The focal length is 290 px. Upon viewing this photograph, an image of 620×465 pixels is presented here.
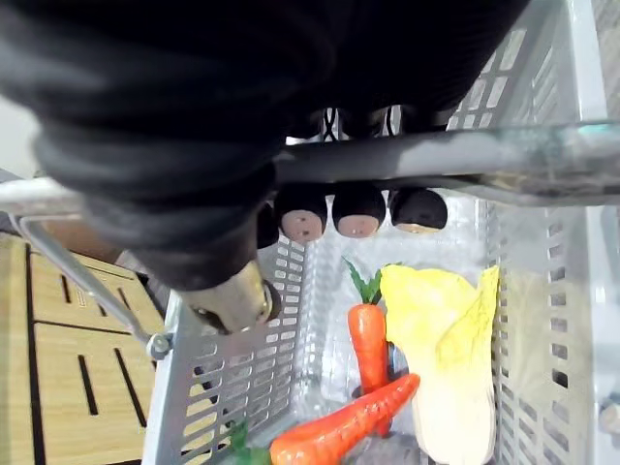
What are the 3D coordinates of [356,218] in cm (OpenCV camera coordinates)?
(1.7, -0.8, 9.4)

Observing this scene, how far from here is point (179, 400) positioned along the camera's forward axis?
211 millimetres

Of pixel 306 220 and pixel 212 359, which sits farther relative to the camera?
pixel 212 359

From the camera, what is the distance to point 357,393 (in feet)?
1.068

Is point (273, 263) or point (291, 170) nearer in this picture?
point (291, 170)

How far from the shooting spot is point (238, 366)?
0.876ft

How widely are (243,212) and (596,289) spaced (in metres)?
0.161

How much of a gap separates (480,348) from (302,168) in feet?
0.835

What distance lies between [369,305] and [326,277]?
72mm

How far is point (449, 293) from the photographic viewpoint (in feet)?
0.920

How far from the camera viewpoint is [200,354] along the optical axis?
0.225 metres

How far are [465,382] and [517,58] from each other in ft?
0.847

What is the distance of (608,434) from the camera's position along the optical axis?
11.8 centimetres

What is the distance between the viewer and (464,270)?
0.989 feet

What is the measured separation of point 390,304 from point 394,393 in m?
0.085

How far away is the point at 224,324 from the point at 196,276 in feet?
0.104

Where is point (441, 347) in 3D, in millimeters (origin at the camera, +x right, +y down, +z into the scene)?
(128, 96, 270)

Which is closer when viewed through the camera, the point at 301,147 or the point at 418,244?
the point at 301,147

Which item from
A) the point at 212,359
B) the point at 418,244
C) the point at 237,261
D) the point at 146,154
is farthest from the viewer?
the point at 418,244

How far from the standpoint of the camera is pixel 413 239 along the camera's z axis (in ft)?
1.083

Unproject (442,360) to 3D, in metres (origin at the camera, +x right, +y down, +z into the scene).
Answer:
(0.129, 0.109, 0.270)

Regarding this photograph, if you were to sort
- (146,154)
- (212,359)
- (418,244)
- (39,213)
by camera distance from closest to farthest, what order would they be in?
(146,154), (39,213), (212,359), (418,244)

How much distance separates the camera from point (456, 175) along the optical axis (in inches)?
3.13
